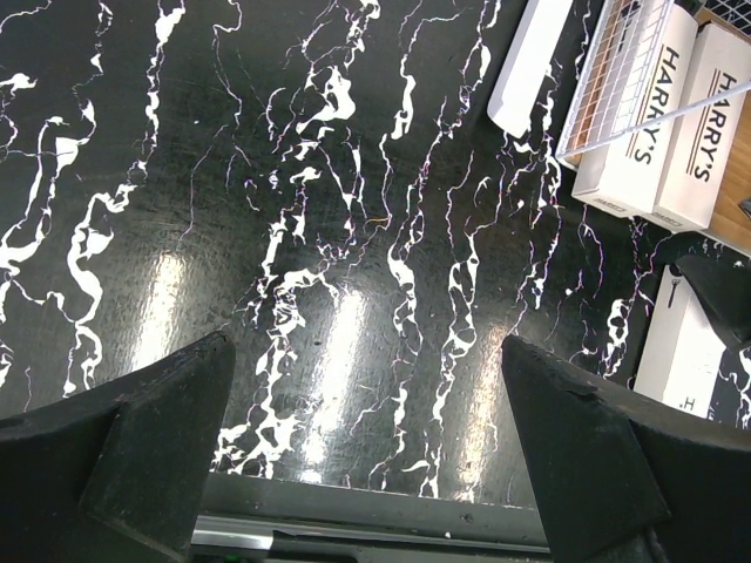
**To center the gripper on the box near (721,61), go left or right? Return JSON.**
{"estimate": "right"}

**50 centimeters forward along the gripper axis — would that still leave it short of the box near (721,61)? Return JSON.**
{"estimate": false}

